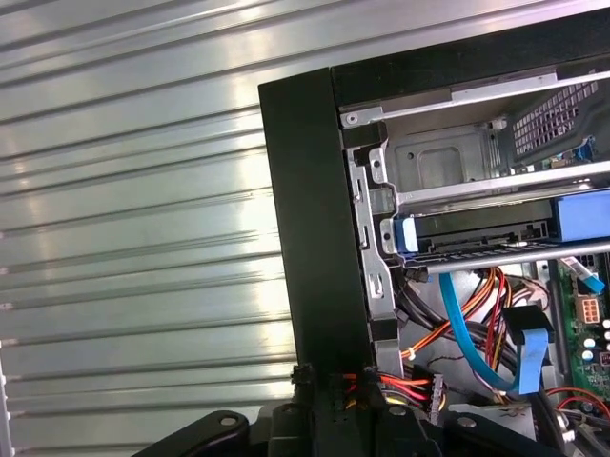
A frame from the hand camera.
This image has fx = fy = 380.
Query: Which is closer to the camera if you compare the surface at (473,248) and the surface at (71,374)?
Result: surface at (473,248)
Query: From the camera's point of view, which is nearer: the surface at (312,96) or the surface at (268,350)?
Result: surface at (312,96)
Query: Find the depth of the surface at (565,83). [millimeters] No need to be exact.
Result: 165
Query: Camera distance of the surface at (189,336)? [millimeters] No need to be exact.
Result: 381
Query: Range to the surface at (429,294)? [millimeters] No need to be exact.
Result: 331
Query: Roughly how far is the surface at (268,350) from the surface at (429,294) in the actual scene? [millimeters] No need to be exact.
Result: 162
